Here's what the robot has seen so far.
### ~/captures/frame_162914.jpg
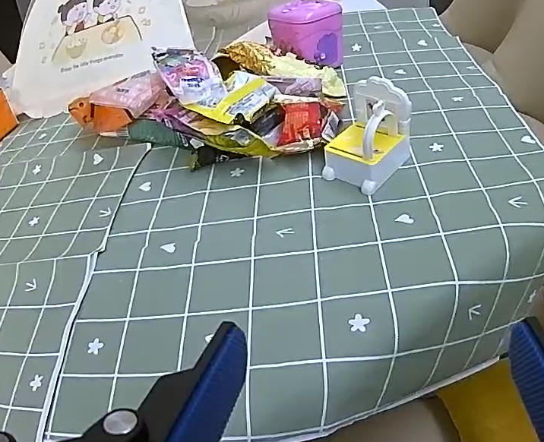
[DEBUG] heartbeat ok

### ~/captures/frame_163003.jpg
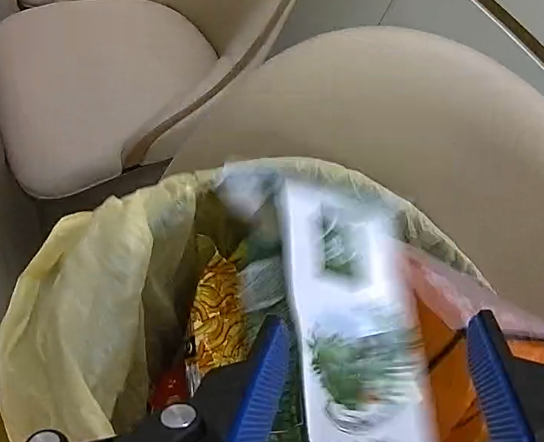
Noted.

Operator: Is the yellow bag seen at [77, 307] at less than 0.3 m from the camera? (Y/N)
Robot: Y
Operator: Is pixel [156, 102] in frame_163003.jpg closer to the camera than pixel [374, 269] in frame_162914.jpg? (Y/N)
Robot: N
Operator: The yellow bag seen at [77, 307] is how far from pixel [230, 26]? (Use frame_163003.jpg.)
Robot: 0.744 m
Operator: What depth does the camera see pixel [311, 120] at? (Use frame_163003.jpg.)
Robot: 0.245 m
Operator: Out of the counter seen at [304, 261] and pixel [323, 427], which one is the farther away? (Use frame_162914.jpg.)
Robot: the counter seen at [304, 261]
